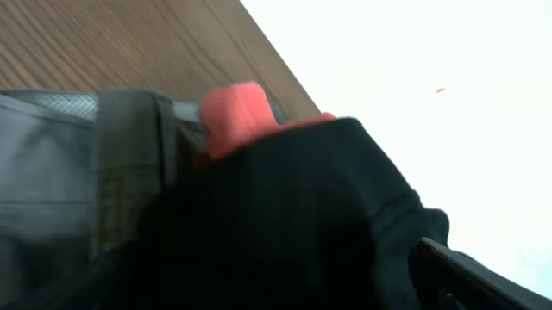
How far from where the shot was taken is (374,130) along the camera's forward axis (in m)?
0.423

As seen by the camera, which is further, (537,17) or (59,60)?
(537,17)

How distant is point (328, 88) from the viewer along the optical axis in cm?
42.2

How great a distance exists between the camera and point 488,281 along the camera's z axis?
0.209 ft

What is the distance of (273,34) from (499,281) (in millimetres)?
411

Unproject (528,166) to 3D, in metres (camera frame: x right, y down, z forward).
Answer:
(0.320, 0.014, 0.354)

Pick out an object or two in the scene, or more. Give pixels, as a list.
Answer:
- black fabric (302, 216)

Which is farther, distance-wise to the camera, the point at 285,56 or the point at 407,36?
the point at 285,56

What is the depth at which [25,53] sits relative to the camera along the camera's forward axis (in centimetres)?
21.6

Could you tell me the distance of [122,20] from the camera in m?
0.278

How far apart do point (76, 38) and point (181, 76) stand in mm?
95

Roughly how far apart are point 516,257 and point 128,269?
54.6 cm

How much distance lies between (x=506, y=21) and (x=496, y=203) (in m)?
0.244

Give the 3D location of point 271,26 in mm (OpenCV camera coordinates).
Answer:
(-9, -189, 409)

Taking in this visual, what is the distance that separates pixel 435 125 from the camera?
380mm

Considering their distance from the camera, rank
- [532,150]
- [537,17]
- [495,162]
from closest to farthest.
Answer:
[537,17] < [532,150] < [495,162]

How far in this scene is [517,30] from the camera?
298 mm

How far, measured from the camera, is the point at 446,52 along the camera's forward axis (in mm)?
333
